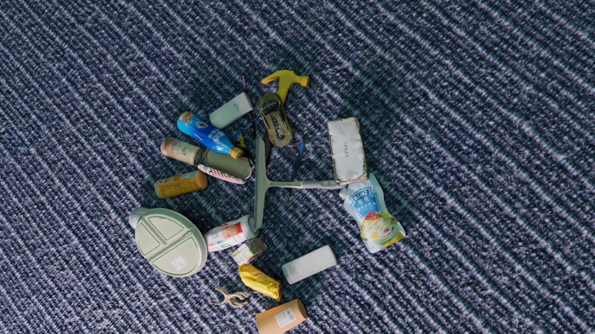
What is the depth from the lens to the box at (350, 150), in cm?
111.0
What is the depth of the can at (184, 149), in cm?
124.3
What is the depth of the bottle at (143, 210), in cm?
124.7
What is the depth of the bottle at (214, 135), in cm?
120.3
